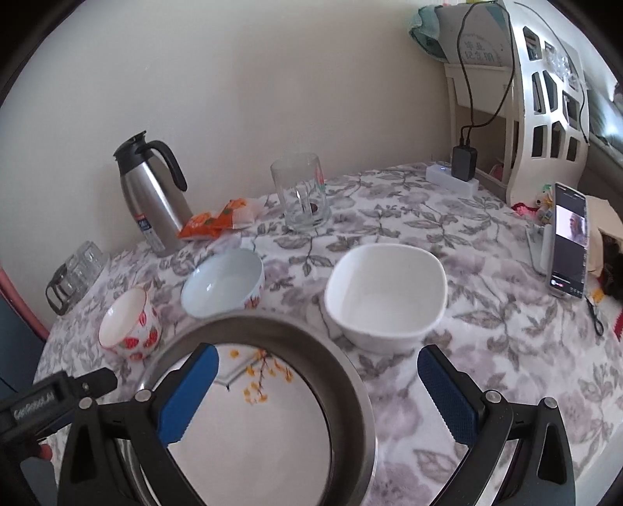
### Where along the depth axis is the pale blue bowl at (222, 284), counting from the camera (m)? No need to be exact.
It's 0.30 meters away.

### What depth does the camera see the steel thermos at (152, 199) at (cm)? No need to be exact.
Around 38 centimeters.

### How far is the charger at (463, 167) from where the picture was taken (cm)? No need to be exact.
I'd say 36 centimeters.

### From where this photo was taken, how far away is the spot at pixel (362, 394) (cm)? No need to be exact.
About 14 centimeters.

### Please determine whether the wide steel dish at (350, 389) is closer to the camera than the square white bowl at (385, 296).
Yes

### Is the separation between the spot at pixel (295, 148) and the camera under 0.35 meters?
No

